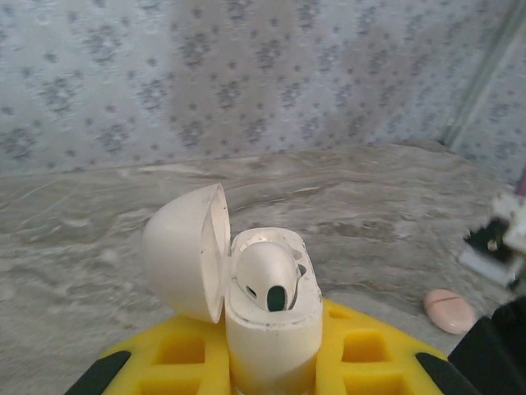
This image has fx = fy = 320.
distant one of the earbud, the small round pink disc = small round pink disc
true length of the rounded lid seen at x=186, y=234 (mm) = 24
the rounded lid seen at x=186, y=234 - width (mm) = 16
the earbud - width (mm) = 12
